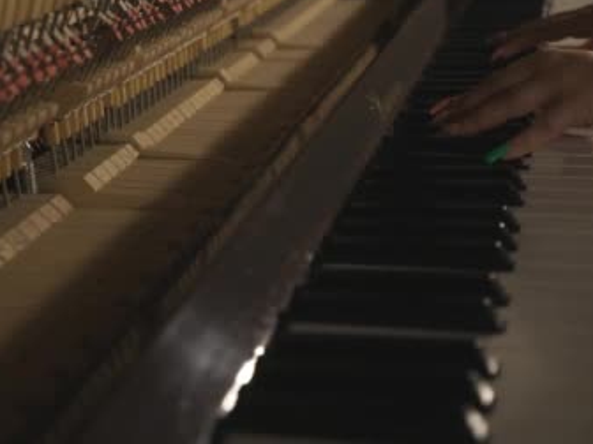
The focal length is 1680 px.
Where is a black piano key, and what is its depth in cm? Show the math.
Position in the image: (371, 384)
Opposite edges: (251, 379), (493, 390)
Size in the image = sqrt((493 - 251)^2 + (390 - 379)^2) = 242 px
Real size ≈ 9.3 cm
Depth = focal length * real size / size in the image = 1680 * 9.3 / 242 = 64.6 cm
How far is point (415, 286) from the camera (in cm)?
72.2
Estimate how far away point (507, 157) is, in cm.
86.4
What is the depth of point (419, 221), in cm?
78.0
